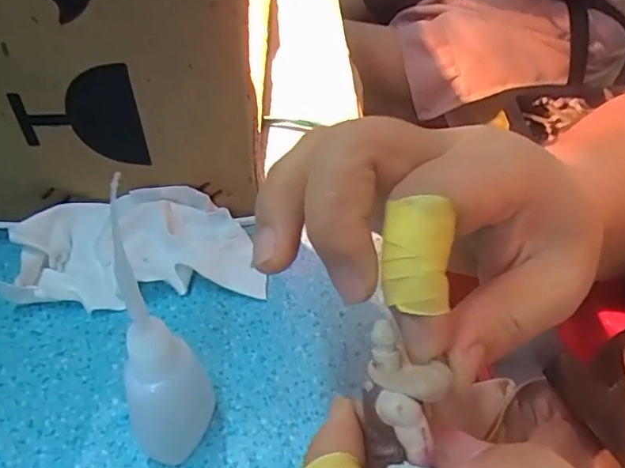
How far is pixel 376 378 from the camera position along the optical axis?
13.5 centimetres

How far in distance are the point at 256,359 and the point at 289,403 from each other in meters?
0.027

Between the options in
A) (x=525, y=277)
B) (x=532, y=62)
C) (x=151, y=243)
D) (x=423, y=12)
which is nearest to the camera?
(x=525, y=277)

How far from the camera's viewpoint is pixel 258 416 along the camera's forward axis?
226 mm

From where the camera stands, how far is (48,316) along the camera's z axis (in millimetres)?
266

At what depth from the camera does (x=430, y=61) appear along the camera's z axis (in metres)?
0.776

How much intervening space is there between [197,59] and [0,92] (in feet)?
0.303

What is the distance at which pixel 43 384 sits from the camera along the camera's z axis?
0.786 ft

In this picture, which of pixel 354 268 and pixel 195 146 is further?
pixel 195 146

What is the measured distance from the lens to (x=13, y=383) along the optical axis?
0.788 feet

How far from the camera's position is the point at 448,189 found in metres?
0.135

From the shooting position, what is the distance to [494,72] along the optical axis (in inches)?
28.58

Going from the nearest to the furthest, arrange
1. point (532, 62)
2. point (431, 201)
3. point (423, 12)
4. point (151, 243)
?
1. point (431, 201)
2. point (151, 243)
3. point (532, 62)
4. point (423, 12)

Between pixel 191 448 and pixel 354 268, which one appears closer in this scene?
pixel 354 268

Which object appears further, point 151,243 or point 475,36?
point 475,36

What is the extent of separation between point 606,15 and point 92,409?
30.67 inches

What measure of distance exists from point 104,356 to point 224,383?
0.189ft

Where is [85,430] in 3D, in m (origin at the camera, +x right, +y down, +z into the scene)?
(-0.093, 0.080, 0.223)

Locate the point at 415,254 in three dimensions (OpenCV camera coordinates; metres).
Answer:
(0.025, 0.005, 0.134)

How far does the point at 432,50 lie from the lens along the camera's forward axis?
77.8cm

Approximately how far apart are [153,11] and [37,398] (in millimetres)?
170

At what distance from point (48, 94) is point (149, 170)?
58mm

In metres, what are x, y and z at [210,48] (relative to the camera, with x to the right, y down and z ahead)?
(-0.045, -0.081, 0.239)
